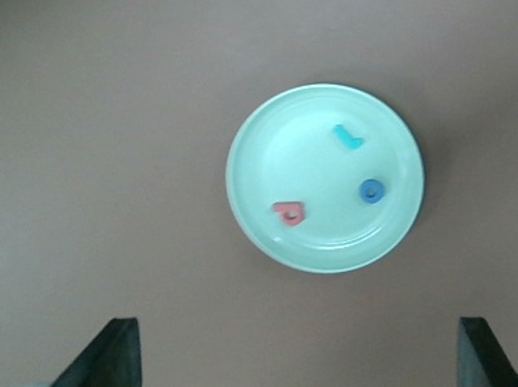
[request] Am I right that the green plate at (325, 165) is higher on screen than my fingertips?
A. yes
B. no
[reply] A. yes
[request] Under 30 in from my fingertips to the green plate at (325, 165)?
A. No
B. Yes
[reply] B. Yes
